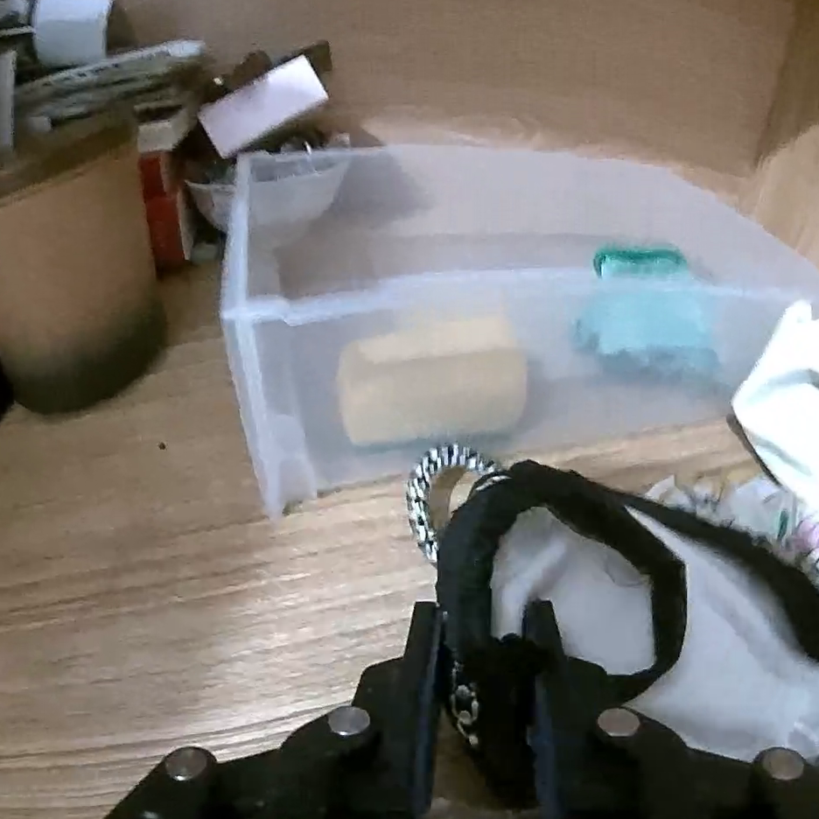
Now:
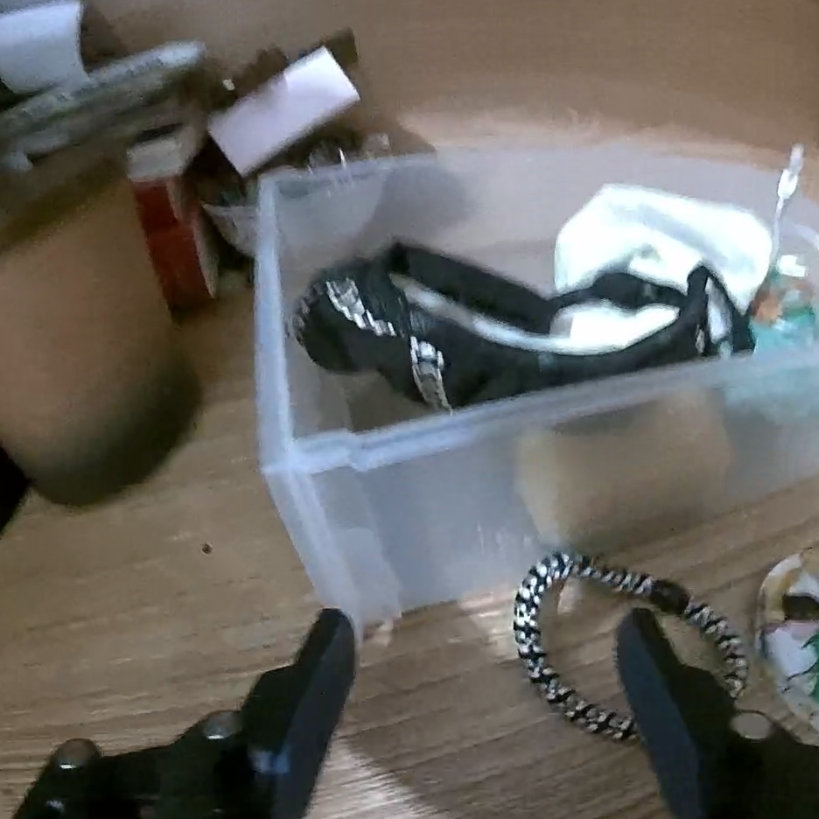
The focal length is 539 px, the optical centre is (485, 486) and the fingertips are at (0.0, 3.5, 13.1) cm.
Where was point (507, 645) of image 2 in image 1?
[403, 524]
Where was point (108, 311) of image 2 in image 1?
[107, 248]
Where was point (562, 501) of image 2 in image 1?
[450, 387]
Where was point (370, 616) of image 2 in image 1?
[291, 489]
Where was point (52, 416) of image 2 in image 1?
[47, 327]
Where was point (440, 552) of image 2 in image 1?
[349, 424]
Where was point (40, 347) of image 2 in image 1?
[46, 270]
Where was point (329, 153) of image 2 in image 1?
[298, 145]
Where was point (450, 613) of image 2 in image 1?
[357, 496]
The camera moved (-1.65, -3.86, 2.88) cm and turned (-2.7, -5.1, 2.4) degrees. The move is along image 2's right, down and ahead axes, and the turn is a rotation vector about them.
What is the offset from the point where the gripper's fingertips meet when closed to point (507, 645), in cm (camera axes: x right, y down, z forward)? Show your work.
Match in image 1: (403, 524)
Lens distortion: small
Without the rotation = (403, 524) rotated by (2.7, 5.1, -2.4) degrees = (453, 501)
Parallax in y = 501 - 645 = -144 px
Pixels from centre = 501 - 486 = 15 px
Depth = (focal length × move down - pixels from centre × move ahead) / parallax = (539 × (-3.86) - 15 × 2.88) / (-144) = (-2080.54 - 43.2) / (-144) = -2123.74 / (-144) = 14.7 cm
Right of the camera ≈ 0.6 cm
Down from the camera ≈ 4.5 cm
Offset = (right, down, depth) - fingertips = (0.6, 4.5, 14.7) - (0.0, 3.5, 13.1) = (0.6, 1.0, 1.6) cm
If I closed now, would that point be between the fingertips? maybe
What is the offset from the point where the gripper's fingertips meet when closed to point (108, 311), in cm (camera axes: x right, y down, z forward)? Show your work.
Match in image 1: (107, 248)
Lens distortion: too large to triangulate
Depth ≈ 12.9 cm
Right of the camera ≈ -11.6 cm
Down from the camera ≈ -5.3 cm
Offset = (right, down, depth) - fingertips = (-11.6, -5.3, 12.9) - (0.0, 3.5, 13.1) = (-11.6, -8.8, -0.2) cm
If I closed now, would that point be between the fingertips? no
